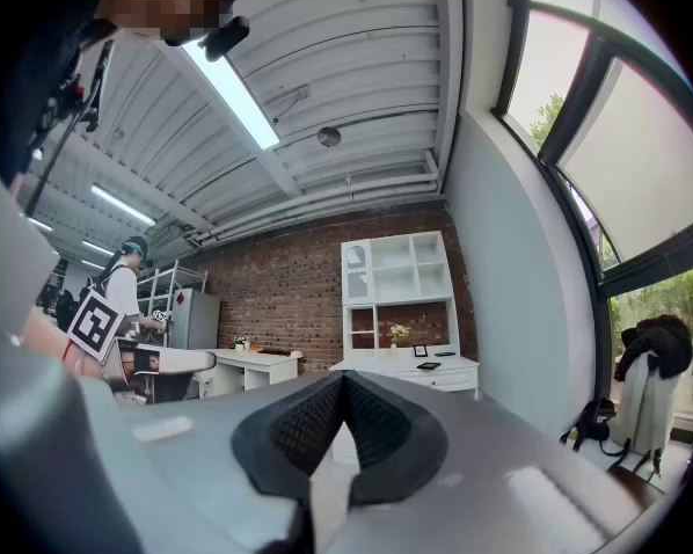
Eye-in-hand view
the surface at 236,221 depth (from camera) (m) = 2.23
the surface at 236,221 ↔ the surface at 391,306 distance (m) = 2.37
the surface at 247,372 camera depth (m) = 1.38
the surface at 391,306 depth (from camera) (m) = 1.79
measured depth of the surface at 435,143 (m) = 1.59
